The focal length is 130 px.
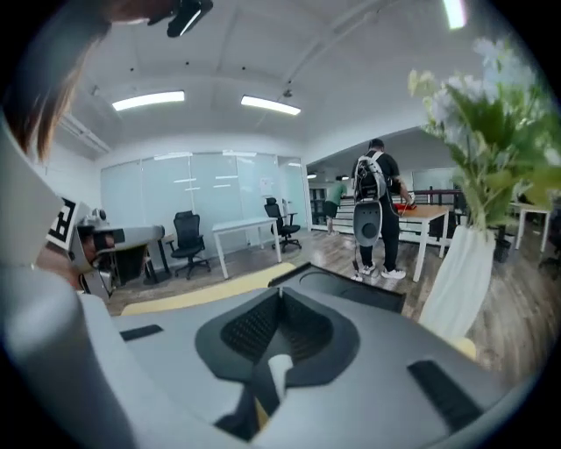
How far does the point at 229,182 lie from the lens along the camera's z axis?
278.6 cm

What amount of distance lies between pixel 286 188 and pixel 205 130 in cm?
250.7

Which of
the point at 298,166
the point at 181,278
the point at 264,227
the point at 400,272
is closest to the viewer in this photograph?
the point at 400,272

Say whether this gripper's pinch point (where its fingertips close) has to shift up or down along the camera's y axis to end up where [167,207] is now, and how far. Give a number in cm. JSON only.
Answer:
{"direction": "up", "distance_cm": 37.3}

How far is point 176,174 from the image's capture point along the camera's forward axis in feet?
7.328

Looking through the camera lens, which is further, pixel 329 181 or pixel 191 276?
pixel 329 181

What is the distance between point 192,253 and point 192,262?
33.0 centimetres

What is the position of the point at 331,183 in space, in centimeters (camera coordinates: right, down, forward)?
(229.5, -178.4, 562.9)

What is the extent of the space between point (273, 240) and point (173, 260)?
88.63 inches

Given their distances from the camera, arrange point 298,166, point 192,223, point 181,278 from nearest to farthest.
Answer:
point 181,278 < point 192,223 < point 298,166

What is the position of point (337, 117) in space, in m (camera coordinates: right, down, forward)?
(1.377, -2.569, 2.547)

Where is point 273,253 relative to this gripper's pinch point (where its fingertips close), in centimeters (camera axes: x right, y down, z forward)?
(-15.0, 53.8, 246.4)

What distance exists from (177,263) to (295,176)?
3.682 meters

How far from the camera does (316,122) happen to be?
10.258ft

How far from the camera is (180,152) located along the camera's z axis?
2.224 meters

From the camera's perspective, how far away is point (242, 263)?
2.201 metres

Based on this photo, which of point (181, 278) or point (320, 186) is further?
point (320, 186)

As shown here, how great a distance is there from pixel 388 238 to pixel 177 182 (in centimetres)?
360.0

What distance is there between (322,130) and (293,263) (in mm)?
3416

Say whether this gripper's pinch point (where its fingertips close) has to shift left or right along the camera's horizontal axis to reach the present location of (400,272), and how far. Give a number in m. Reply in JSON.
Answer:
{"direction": "right", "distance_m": 1.362}

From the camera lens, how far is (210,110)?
2384mm

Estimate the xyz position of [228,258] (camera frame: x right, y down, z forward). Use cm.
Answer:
(-104.0, 69.5, 246.7)

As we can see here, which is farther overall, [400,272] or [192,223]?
[192,223]

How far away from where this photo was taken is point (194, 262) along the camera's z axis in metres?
2.036

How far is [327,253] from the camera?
7.398 ft

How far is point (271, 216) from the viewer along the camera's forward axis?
268.8 centimetres

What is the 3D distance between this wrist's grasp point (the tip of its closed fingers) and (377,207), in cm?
138.2
